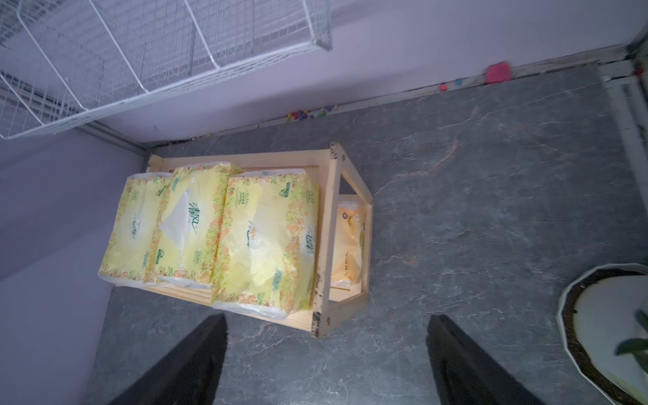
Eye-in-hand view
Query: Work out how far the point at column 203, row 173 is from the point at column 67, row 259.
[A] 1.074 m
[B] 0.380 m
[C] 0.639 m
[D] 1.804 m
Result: C
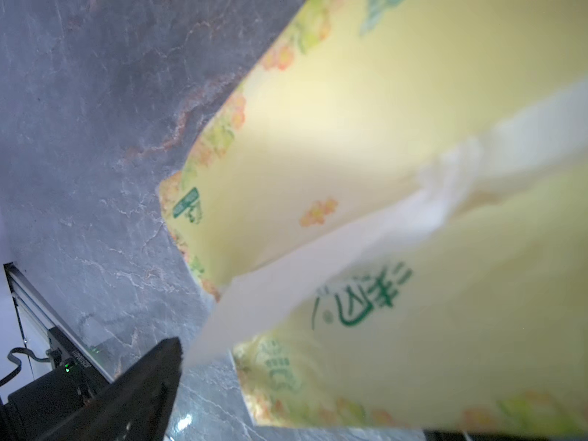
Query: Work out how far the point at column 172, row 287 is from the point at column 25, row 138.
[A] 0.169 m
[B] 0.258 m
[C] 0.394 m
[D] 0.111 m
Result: B
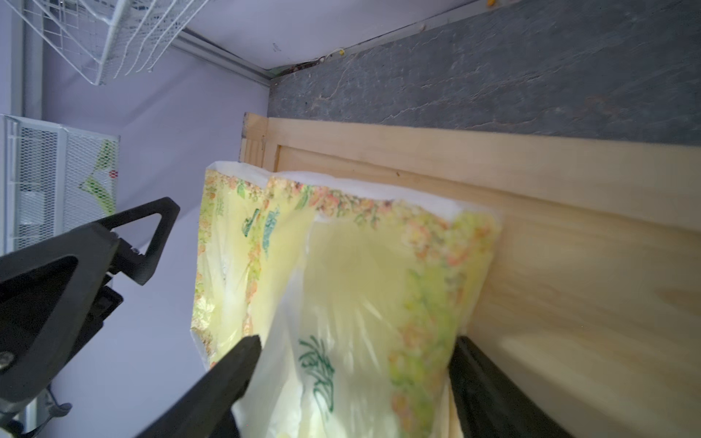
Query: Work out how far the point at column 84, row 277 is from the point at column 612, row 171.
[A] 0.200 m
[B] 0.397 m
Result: A
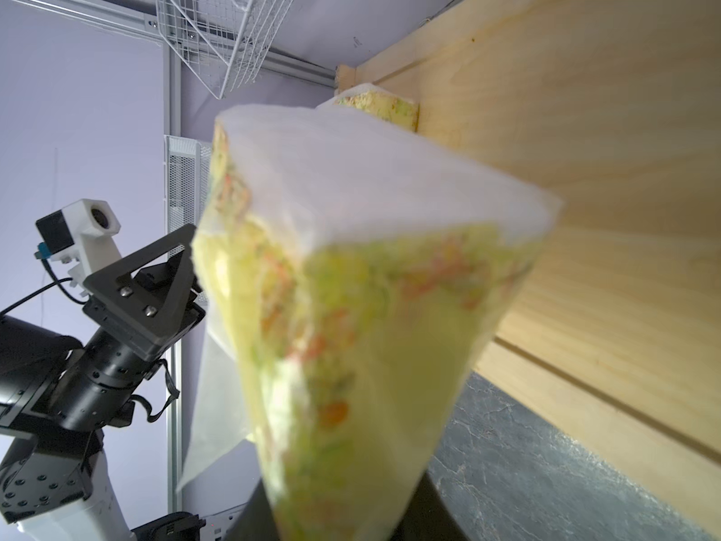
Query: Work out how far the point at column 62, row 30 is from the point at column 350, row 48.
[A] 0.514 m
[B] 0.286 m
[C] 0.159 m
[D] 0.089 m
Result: A
